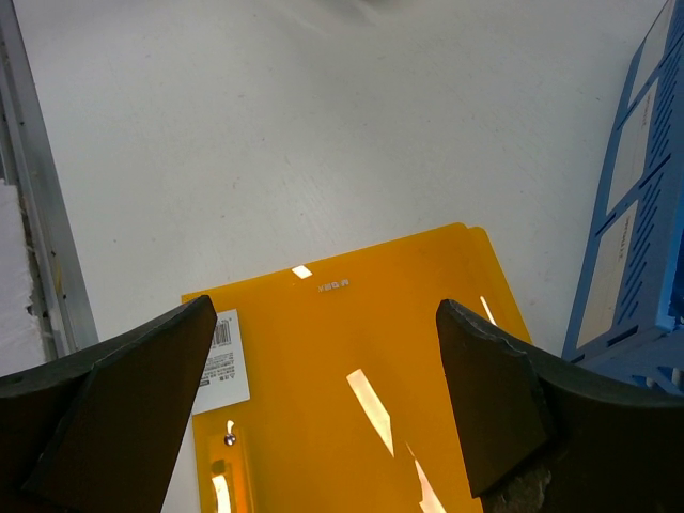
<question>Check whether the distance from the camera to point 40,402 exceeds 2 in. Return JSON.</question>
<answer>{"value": true}</answer>
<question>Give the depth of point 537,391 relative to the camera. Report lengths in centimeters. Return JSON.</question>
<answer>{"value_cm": 7.6}</answer>
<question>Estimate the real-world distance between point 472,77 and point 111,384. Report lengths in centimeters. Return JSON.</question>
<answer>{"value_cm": 42.0}</answer>
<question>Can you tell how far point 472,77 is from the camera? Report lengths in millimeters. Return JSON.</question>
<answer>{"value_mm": 407}</answer>
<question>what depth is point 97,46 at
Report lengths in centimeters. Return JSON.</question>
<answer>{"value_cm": 50.1}</answer>
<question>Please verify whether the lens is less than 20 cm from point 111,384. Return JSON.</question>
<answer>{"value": true}</answer>
